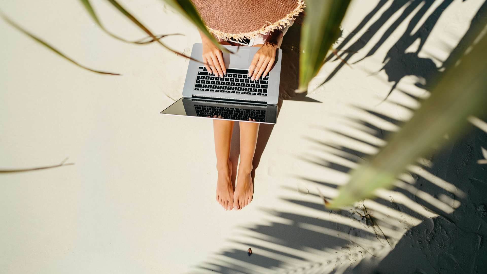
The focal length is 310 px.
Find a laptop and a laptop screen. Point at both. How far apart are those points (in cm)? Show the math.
Laptop: at (230, 89), depth ≈ 104.2 cm
Laptop screen: at (223, 110), depth ≈ 103.4 cm
Difference in the image plane ≈ 7.5 cm
Depth difference = 104.2 − 103.4 = 0.8 cm
Total distance = √(difference in the image plane² + depth difference²) = √(7.5² + 0.8²) = 7.5 cm
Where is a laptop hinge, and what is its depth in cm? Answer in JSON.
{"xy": [230, 99], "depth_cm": 104.0}
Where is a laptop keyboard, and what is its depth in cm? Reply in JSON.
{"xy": [231, 83], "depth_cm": 104.9}
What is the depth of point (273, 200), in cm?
118.3
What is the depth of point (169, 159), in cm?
124.4
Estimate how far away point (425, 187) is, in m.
1.140
